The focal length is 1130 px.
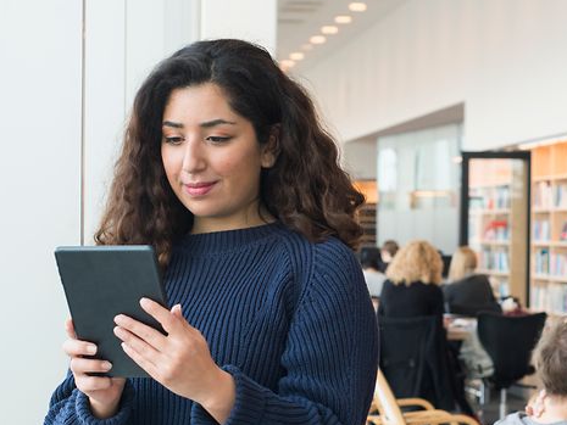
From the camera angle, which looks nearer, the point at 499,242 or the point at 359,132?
the point at 499,242

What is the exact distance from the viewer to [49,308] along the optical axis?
201 cm

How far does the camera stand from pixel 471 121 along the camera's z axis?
46.2ft

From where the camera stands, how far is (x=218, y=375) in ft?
4.61

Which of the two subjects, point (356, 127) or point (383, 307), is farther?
point (356, 127)

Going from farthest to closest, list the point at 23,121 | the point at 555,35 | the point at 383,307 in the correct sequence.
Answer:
the point at 555,35 → the point at 383,307 → the point at 23,121

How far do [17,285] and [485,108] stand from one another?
12055 millimetres

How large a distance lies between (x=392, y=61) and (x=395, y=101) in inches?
25.2

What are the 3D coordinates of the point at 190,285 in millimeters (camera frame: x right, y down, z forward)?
(-136, 108, 1656)

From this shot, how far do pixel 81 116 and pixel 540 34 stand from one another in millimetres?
10434

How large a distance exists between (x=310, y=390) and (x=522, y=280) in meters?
11.9

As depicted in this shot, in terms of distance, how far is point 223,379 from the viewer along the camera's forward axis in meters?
1.41

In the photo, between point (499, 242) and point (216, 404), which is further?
point (499, 242)

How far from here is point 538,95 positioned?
12.0 metres

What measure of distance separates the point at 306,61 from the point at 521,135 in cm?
1089

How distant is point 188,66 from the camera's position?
1.67 m

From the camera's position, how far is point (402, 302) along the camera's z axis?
324 inches

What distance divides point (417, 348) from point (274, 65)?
18.1 ft

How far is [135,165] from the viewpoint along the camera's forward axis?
5.78 feet

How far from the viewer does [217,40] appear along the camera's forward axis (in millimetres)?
1712

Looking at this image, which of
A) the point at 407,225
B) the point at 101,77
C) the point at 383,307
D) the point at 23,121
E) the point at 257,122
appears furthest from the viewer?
the point at 407,225

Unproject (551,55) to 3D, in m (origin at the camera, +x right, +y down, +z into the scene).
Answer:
(2.73, -1.60, 11.64)

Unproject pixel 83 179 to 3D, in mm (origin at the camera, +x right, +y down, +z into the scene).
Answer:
(-371, -61, 2091)
